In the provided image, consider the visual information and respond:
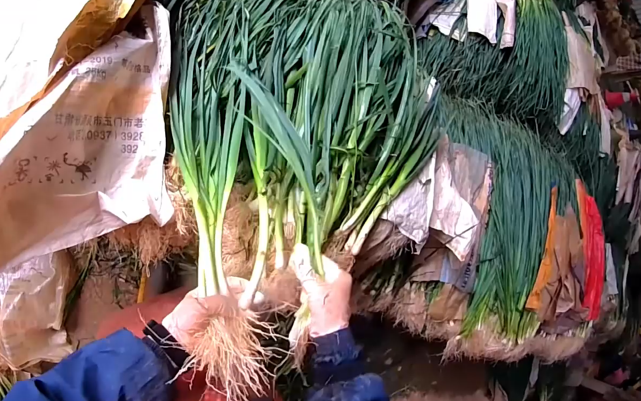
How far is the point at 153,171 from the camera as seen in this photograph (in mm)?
550

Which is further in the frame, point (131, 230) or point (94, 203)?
point (131, 230)

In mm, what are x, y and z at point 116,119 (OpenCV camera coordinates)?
(-378, -163, 528)

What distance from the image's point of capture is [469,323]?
0.966 metres

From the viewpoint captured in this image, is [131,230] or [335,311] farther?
[131,230]

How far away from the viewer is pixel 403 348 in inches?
60.97

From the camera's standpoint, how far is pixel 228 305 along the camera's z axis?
373mm

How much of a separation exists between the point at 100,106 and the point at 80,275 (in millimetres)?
781

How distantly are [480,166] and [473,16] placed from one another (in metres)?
0.789

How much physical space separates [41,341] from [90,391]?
1033mm

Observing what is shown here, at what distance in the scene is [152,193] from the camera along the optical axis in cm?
54.9

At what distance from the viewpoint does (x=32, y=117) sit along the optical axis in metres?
0.343

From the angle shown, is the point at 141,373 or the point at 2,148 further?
the point at 2,148

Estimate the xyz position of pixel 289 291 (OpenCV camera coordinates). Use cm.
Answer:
(-4.5, 13.7, 48.3)

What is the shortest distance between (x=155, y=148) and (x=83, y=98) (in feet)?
0.548

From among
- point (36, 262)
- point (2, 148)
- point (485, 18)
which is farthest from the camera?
point (485, 18)

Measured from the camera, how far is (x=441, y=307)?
902 millimetres

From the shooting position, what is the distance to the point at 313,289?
1.304 feet

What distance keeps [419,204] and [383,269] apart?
0.255 m

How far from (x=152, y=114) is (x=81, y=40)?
221mm

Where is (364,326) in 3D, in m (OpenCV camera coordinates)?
(0.217, 0.570, 1.433)

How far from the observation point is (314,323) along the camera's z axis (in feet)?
1.272

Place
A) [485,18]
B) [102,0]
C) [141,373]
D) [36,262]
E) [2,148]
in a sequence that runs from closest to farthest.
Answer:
[141,373]
[2,148]
[102,0]
[36,262]
[485,18]
